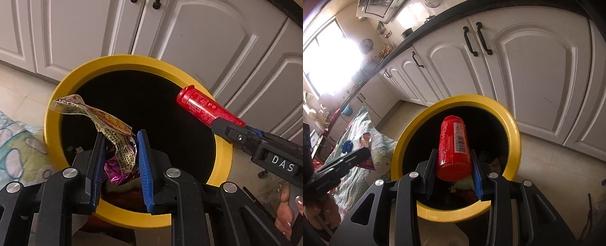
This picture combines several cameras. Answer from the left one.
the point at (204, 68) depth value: 558 millimeters.
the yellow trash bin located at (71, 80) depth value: 242 millimeters.
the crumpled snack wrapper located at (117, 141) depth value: 117 millimeters.
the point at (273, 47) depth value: 445 millimeters.
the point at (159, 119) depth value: 388 millimeters.
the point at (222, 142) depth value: 278 millimeters.
